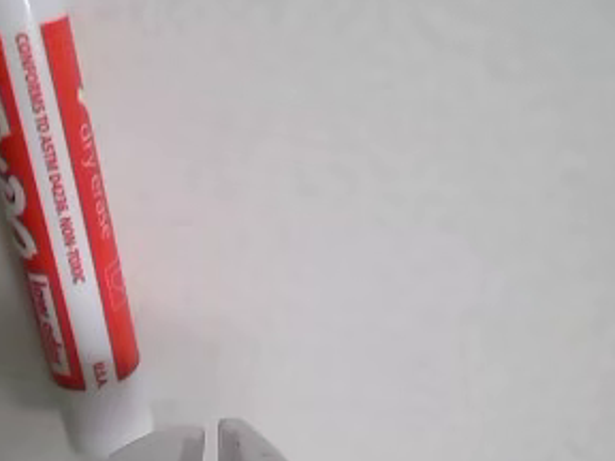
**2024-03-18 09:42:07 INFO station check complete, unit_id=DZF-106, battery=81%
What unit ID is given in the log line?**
DZF-106

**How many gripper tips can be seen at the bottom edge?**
There are two gripper tips.

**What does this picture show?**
A red and white dry erase marker lies on a plain pale surface, with dark gripper tips at the bottom edge.

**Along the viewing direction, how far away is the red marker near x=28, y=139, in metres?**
0.118 metres

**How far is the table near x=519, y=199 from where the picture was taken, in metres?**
0.153 metres

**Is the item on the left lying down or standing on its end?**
It is lying down.

